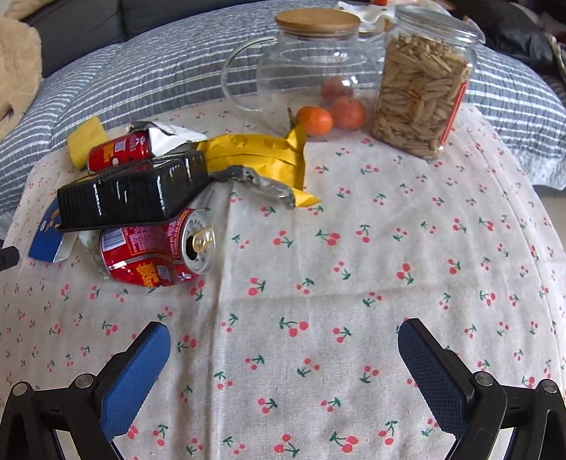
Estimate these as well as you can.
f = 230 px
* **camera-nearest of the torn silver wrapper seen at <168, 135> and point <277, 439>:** point <277, 439>
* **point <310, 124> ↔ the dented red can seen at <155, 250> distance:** 18.3 cm
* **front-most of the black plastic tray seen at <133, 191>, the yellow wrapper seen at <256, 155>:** the black plastic tray
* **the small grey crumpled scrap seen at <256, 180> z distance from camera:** 22.7 cm
